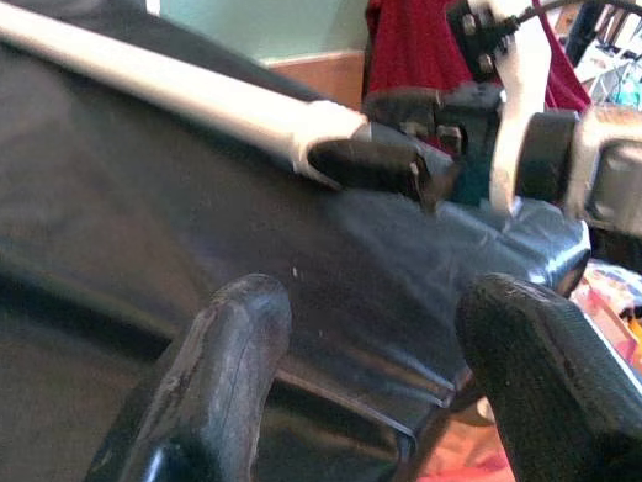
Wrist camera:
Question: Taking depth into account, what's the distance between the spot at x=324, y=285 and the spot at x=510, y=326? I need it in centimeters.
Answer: 16.7cm

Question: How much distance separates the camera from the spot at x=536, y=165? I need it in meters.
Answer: 0.255m

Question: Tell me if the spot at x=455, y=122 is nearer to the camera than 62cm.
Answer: yes

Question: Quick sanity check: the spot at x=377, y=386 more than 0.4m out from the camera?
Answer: no

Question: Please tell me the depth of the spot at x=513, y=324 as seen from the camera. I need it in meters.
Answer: 0.080m

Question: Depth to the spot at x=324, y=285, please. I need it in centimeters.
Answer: 24.5cm

